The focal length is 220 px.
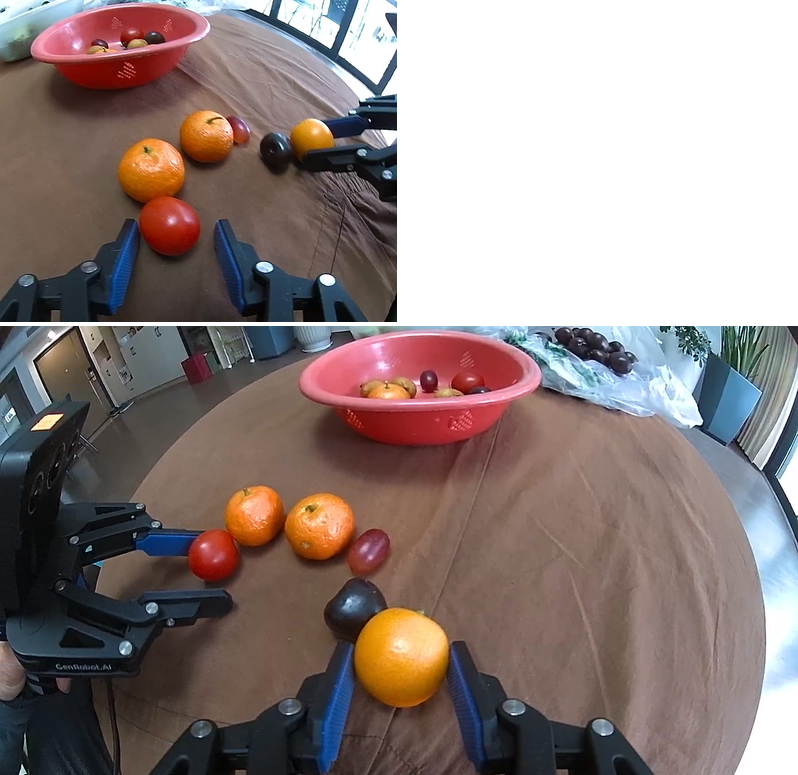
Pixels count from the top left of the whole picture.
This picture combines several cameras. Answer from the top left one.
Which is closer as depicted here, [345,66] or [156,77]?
[156,77]

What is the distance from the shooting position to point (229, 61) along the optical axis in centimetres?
26.7

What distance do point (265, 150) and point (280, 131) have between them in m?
0.048

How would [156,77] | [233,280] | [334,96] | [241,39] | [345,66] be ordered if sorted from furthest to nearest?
[345,66] > [241,39] > [334,96] > [156,77] > [233,280]

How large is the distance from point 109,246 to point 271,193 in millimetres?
114

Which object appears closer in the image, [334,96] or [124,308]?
[124,308]

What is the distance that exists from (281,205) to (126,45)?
0.260m

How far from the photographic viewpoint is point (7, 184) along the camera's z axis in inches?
4.80

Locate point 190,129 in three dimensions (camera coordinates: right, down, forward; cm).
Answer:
(-0.5, -2.1, 14.4)

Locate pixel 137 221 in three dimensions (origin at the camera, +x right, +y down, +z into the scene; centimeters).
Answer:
(-3.7, 3.7, 12.6)

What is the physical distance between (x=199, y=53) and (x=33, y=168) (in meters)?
0.243

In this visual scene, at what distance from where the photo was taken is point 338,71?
5.095 ft

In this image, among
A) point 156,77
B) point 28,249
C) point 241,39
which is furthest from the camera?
point 241,39

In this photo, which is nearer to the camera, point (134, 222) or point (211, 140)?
point (134, 222)

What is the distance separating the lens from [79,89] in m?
0.197

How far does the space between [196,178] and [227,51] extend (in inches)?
8.85

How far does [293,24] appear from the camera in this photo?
190.6 cm

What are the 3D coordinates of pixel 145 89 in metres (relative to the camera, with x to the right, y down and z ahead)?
(-0.052, -0.072, 0.205)

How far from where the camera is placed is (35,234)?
0.349 ft

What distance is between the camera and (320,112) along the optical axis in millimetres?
230

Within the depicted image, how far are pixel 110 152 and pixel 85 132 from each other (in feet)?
0.112

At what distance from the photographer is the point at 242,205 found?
143 mm

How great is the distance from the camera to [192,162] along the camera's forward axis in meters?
0.158
